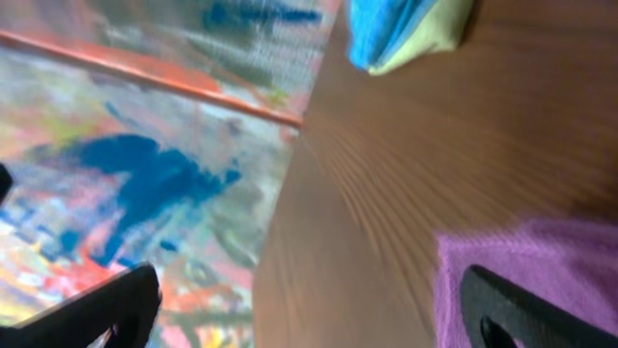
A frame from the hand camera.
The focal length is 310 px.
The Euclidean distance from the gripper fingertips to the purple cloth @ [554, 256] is 128 mm.
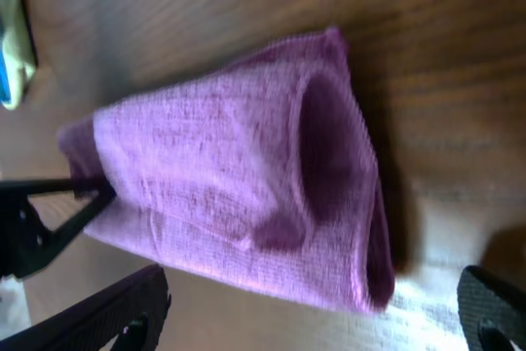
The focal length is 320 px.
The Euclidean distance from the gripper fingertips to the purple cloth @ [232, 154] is 63 mm.
